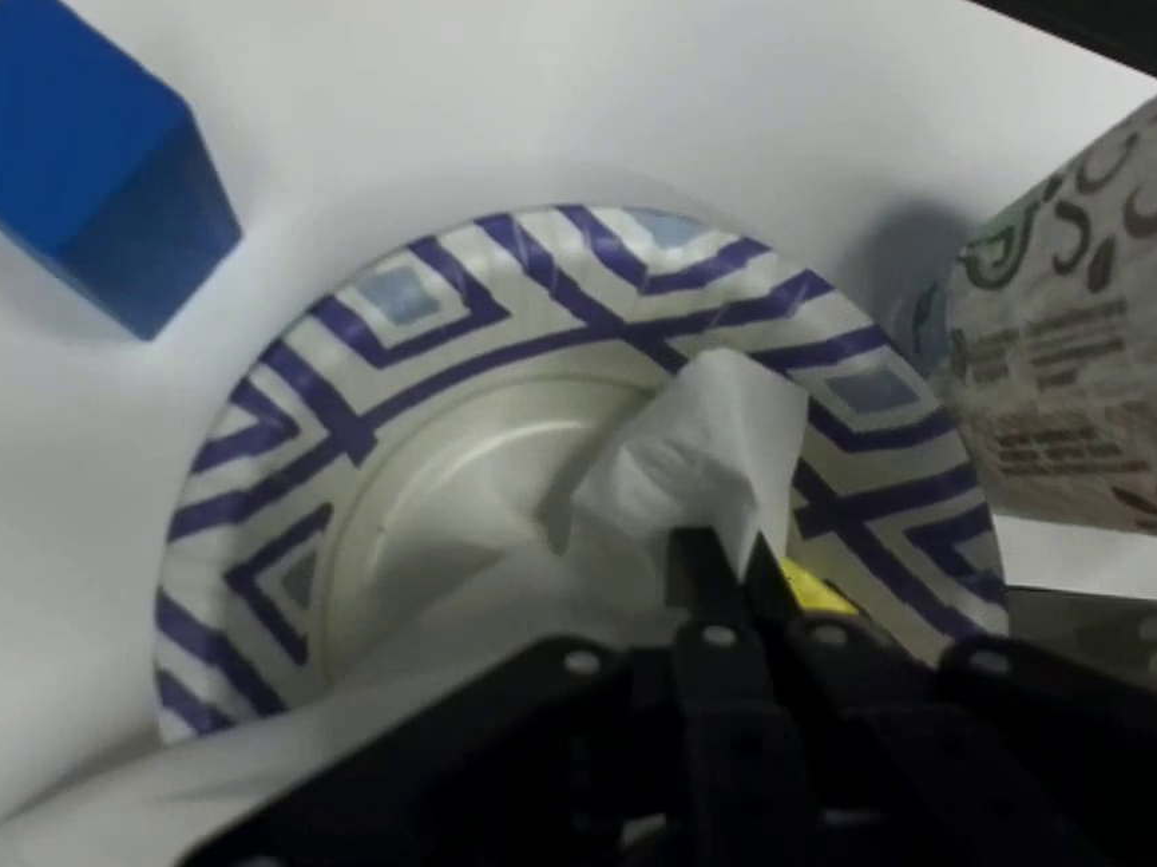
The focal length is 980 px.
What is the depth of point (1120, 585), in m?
0.22
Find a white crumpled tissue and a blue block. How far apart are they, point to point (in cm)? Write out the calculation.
White crumpled tissue: at (681, 460), depth ~ 17.3 cm
Blue block: at (60, 149), depth ~ 14.0 cm
Gap in the image plane ~ 10.3 cm
Depth gap = 17.3 - 14.0 = 3.3 cm
Total distance = sqrt(gap in the image plane**2 + depth gap**2) = sqrt(10.3**2 + 3.3**2) = 10.8 cm
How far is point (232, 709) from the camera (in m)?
0.18
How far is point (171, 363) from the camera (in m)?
0.20
